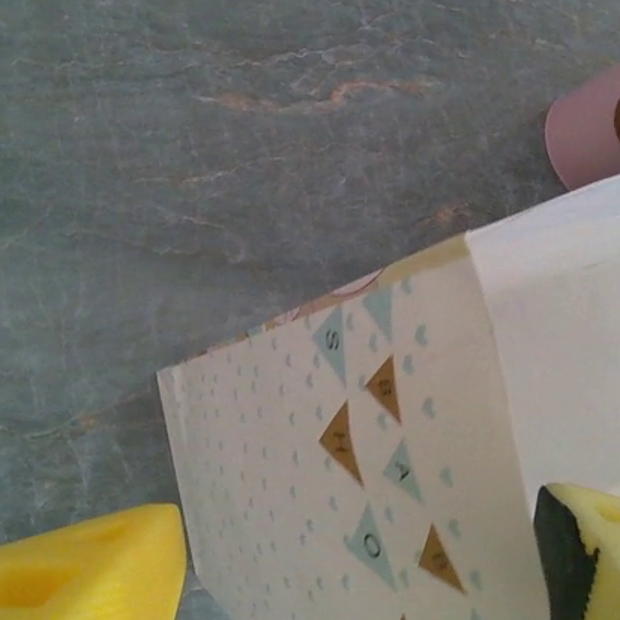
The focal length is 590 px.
Compute the distance along the gripper's forward axis from the finger tips to the pink cup.
a. 17.8cm b. 38.0cm c. 81.4cm
b
Tell me the sideways offset of the pink cup relative to the end effector.
a. 18.8cm right b. 18.8cm left
a
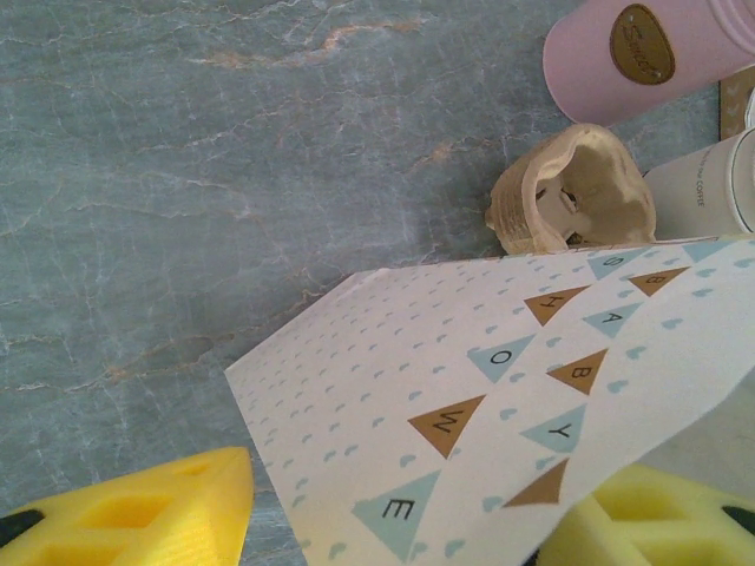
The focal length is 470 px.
Compute the distance along the gripper's forward axis from the finger tips to the pink cup.
a. 57.3cm b. 16.7cm c. 30.9cm
c
Tell me the sideways offset of the pink cup relative to the end effector.
a. 17.6cm left b. 17.6cm right
b
